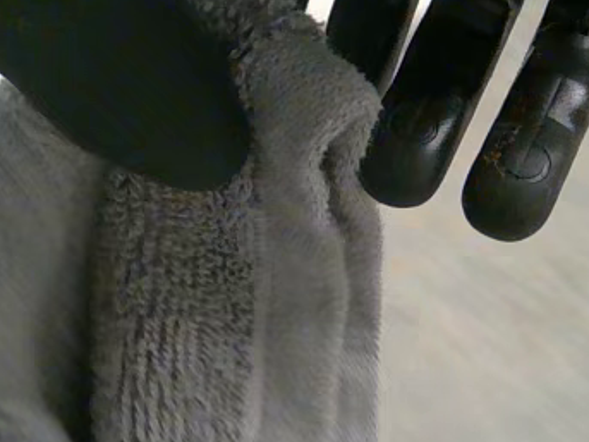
Depth estimate for the spot at pixel (471, 277), please. Round it.
The distance between the lens and the spot at pixel (471, 277) is 0.67 m.
what is distance between the spot at pixel (564, 286) and the spot at pixel (471, 277)
Round it.
A string stretched from the spot at pixel (564, 286) to the spot at pixel (471, 277) would measure 0.09 m.
What depth does the camera see the spot at pixel (411, 284) at? Round it.
The spot at pixel (411, 284) is at a depth of 0.70 m.
what depth is the spot at pixel (388, 387) at
Round it.
Relative to the camera, the spot at pixel (388, 387) sits at a depth of 0.65 m.
Let me check the distance from the spot at pixel (584, 277) to the spot at pixel (495, 434). Round it.
Measured point to point, the spot at pixel (584, 277) and the spot at pixel (495, 434) are 0.17 m apart.
The spot at pixel (495, 434) or the spot at pixel (388, 234), which one's closer?
Between the spot at pixel (495, 434) and the spot at pixel (388, 234), the nearer to the camera turns out to be the spot at pixel (495, 434).
